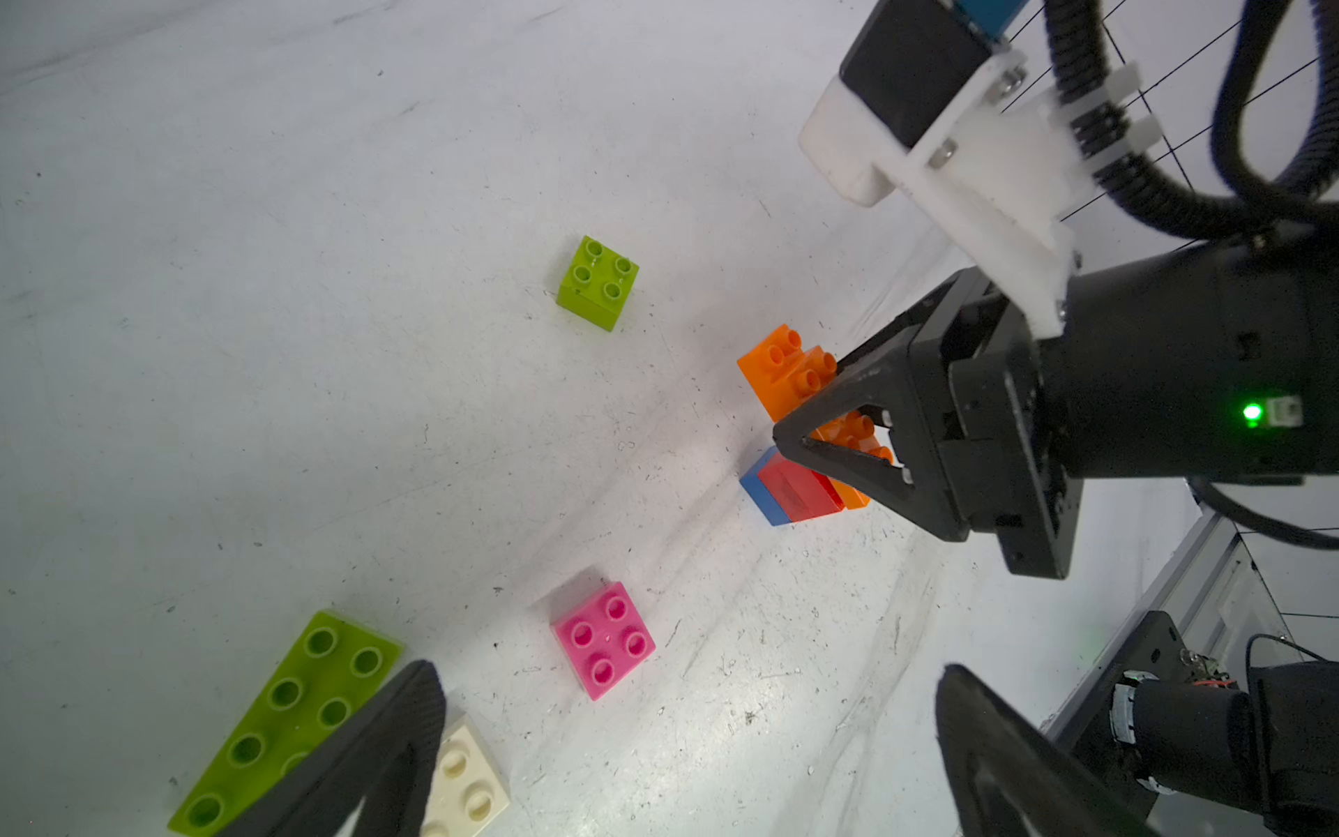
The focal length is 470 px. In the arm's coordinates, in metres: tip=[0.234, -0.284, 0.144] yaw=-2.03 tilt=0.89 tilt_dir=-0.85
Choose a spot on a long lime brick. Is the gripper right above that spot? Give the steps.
Long lime brick: at (291, 716)
Where the gripper would land: (579, 641)
Error right in the picture ≈ -0.090 m
Error up in the picture ≈ -0.019 m
Picture right, in the arm's axes = (cos(yaw), sin(yaw)) = (cos(-2.03), sin(-2.03)) = (-0.443, -0.896)
Picture up, in the arm's axes = (-sin(yaw), cos(yaw)) = (0.896, -0.443)
Move = error right × picture right + error up × picture up = -0.090 × (-0.443, -0.896) + (-0.019) × (0.896, -0.443) = (0.023, 0.089) m
New position = tip + move = (0.234, -0.284) + (0.023, 0.089) = (0.257, -0.195) m
Length of the move = √(0.023² + 0.089²) = 0.092 m
Lined up (within 0.02 m)? 0.092 ≥ 0.02, so no
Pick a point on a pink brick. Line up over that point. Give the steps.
Pink brick: at (604, 636)
Where the gripper would land: (579, 641)
Error right in the picture ≈ 0.011 m
Error up in the picture ≈ 0.001 m
Picture right, in the arm's axes = (cos(yaw), sin(yaw)) = (cos(-2.03), sin(-2.03)) = (-0.443, -0.896)
Picture up, in the arm's axes = (-sin(yaw), cos(yaw)) = (0.896, -0.443)
Move = error right × picture right + error up × picture up = 0.011 × (-0.443, -0.896) + 0.001 × (0.896, -0.443) = (-0.004, -0.010) m
New position = tip + move = (0.234, -0.284) + (-0.004, -0.010) = (0.230, -0.294) m
Length of the move = √((-0.004)² + (-0.010)²) = 0.011 m
Lined up to begin with (within 0.02 m)? 0.011 < 0.02, so yes
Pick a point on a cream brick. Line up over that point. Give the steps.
Cream brick: at (465, 782)
Where the gripper would land: (579, 641)
Error right in the picture ≈ -0.036 m
Error up in the picture ≈ -0.041 m
Picture right, in the arm's axes = (cos(yaw), sin(yaw)) = (cos(-2.03), sin(-2.03)) = (-0.443, -0.896)
Picture up, in the arm's axes = (-sin(yaw), cos(yaw)) = (0.896, -0.443)
Move = error right × picture right + error up × picture up = -0.036 × (-0.443, -0.896) + (-0.041) × (0.896, -0.443) = (-0.021, 0.050) m
New position = tip + move = (0.234, -0.284) + (-0.021, 0.050) = (0.213, -0.234) m
Length of the move = √((-0.021)² + 0.050²) = 0.054 m
Lined up to begin with (within 0.02 m)? 0.054 ≥ 0.02, so no
